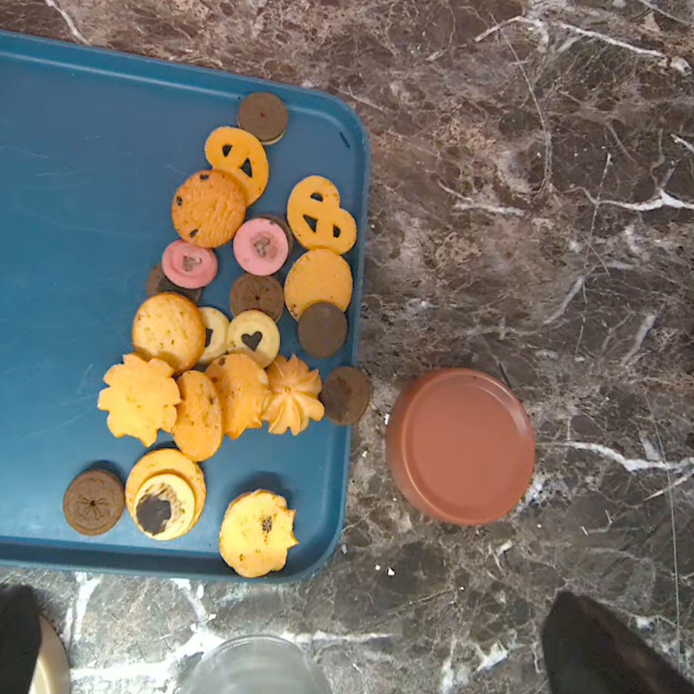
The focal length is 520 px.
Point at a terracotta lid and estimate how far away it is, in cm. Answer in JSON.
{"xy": [460, 438], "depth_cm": 29.6}
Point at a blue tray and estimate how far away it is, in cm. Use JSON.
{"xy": [27, 145], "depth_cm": 30.7}
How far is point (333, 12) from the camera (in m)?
0.357
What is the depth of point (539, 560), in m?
0.309
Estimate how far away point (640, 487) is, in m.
0.326
